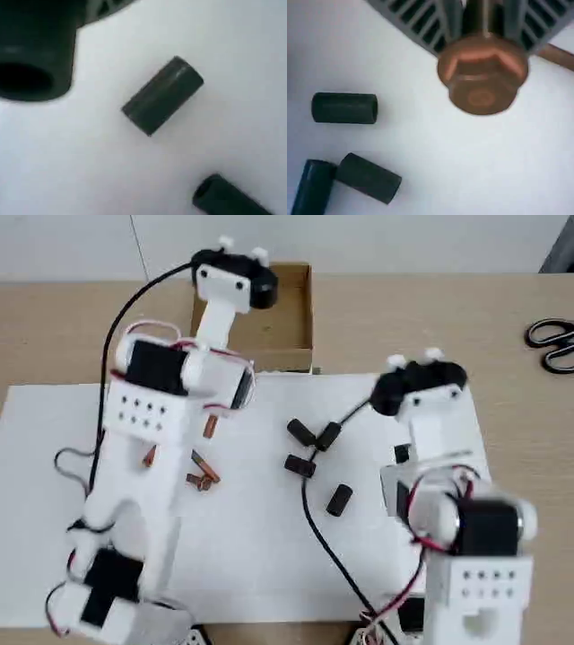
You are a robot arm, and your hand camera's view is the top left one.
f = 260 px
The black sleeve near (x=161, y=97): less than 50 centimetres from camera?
Yes.
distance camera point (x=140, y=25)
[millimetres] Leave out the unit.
270
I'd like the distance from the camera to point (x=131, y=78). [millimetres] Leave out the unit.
287
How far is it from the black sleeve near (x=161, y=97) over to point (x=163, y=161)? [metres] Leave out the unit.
0.10
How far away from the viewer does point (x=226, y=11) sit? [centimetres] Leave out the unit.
27
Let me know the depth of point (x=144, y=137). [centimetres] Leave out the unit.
31
